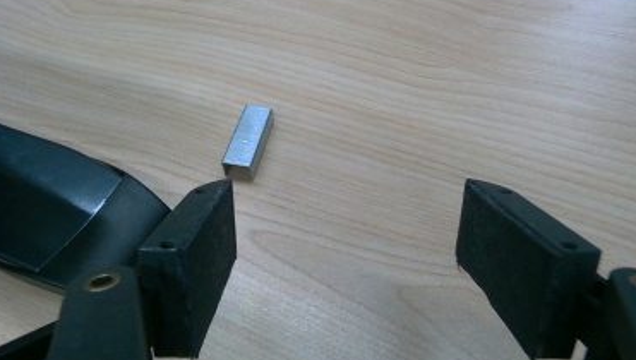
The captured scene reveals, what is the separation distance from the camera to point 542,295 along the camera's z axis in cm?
6.8

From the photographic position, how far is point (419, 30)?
0.739ft

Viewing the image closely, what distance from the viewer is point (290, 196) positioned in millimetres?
156

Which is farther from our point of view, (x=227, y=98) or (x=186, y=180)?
(x=227, y=98)

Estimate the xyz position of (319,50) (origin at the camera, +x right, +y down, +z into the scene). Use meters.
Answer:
(0.001, -0.074, 0.212)

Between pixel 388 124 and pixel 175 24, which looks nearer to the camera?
pixel 388 124

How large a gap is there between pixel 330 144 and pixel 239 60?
0.078 metres

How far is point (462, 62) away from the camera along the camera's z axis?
208mm

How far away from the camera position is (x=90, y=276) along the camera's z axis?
6.4cm

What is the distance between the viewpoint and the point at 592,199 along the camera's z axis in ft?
0.517

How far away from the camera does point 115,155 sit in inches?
6.58

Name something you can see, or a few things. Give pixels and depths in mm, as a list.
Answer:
- stapler (28, 206): 135 mm
- staples (249, 143): 160 mm

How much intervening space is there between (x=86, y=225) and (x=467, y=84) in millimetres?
187

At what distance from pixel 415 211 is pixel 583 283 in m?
0.087

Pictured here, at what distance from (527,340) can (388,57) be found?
0.557ft

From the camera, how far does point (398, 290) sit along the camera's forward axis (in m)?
0.134

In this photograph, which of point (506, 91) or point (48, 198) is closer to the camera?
point (48, 198)

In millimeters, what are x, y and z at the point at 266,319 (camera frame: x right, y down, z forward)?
(-18, 48, 128)
